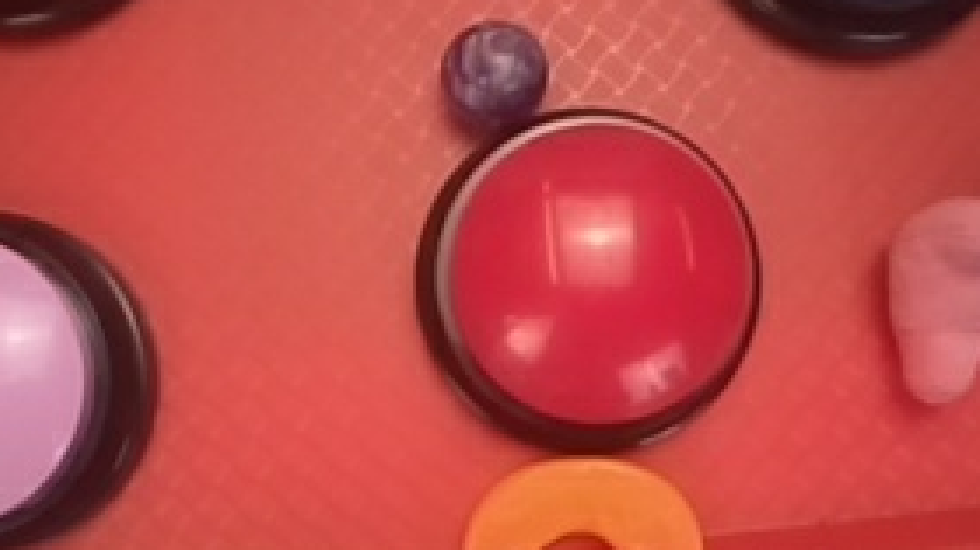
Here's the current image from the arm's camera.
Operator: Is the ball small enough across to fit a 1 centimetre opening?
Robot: No.
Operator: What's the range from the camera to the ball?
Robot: 27.7 centimetres.
